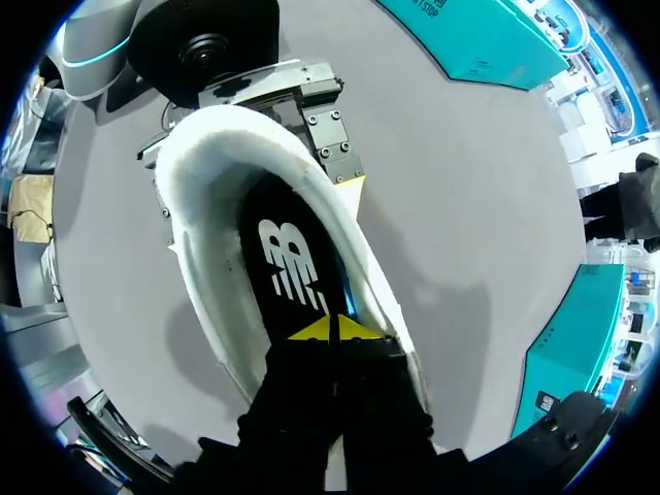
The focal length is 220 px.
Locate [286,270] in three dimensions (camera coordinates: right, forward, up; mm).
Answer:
(-26, 113, -17)

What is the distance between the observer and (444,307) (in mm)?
180

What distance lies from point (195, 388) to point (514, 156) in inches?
18.17

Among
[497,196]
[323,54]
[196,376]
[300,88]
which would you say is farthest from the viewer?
[497,196]

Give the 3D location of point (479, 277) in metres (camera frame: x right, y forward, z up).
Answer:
(0.148, 0.188, -0.041)

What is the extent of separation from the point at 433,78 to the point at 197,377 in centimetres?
41.0

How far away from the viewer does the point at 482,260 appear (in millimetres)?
189

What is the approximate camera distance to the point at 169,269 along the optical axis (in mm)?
145

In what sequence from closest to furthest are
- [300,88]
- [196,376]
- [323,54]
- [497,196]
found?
1. [300,88]
2. [196,376]
3. [323,54]
4. [497,196]

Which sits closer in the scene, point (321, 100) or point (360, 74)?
point (321, 100)

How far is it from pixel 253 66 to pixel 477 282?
25.7 centimetres

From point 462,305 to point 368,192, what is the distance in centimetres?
14.5

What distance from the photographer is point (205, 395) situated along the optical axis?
0.464 feet

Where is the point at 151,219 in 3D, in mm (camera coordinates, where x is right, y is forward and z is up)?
(-163, 143, 17)

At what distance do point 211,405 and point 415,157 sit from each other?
311mm

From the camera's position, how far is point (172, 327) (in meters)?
0.142

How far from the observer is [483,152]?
0.197 meters

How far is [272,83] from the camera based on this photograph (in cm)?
9.1

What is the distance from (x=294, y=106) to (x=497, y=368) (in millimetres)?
387

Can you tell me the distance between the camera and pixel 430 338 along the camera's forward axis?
17.7 cm

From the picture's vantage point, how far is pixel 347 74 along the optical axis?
0.578ft

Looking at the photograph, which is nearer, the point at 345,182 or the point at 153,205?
the point at 345,182
